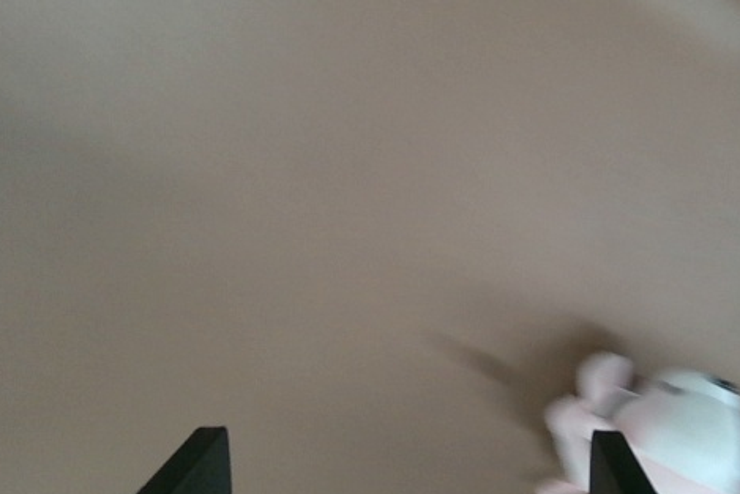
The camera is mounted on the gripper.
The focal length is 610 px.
Prompt: How close are the fingertips to the pink toy located at column 687, row 428, distance-wise?
Response: Around 328 millimetres

